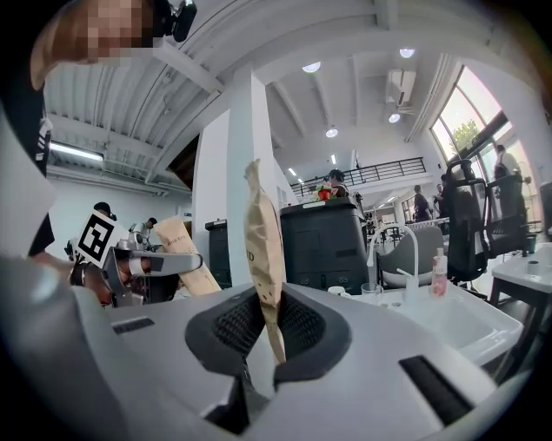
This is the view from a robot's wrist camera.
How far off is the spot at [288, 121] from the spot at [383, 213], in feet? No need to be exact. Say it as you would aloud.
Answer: twenty feet
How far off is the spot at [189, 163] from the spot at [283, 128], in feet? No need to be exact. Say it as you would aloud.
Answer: fifteen feet
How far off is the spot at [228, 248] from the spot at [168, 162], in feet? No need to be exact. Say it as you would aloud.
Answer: seven feet
